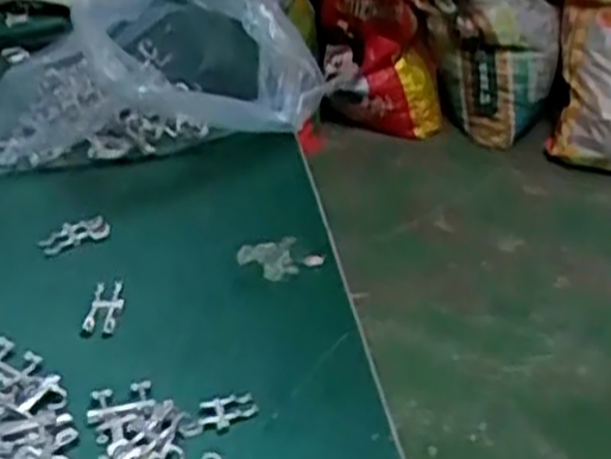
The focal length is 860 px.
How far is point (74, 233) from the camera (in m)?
0.466
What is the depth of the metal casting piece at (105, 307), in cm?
43.2
